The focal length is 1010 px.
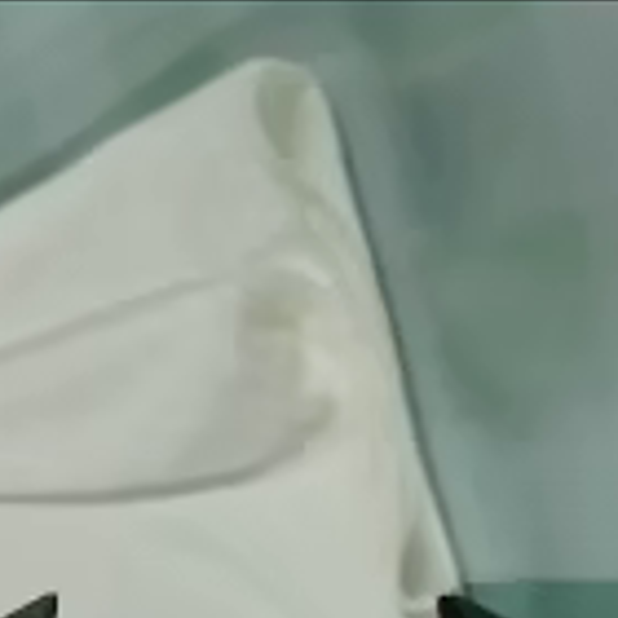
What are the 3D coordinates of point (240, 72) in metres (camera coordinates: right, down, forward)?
(-0.017, -0.058, 0.259)

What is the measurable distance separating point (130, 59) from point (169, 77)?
0.02 metres

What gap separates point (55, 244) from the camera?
0.32 meters

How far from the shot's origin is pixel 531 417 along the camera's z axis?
23.5 centimetres

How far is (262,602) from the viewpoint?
302 millimetres

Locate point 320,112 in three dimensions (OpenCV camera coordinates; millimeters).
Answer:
(2, -47, 250)

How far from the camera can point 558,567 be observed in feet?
0.79

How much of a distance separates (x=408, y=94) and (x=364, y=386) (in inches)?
2.83

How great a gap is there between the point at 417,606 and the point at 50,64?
0.19 meters

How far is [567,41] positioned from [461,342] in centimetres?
6.9

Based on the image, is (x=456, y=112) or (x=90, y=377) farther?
(x=90, y=377)

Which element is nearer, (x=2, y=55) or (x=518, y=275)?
(x=518, y=275)

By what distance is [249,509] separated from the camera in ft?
0.97

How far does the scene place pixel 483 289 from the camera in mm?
235

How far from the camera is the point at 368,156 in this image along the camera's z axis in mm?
245

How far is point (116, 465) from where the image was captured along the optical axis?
1.075 ft

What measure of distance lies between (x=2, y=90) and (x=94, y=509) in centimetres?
14.2

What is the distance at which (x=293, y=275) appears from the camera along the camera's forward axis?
0.26 meters

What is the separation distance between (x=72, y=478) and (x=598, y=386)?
195 millimetres

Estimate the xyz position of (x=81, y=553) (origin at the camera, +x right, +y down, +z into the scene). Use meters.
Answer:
(-0.083, 0.089, 0.357)
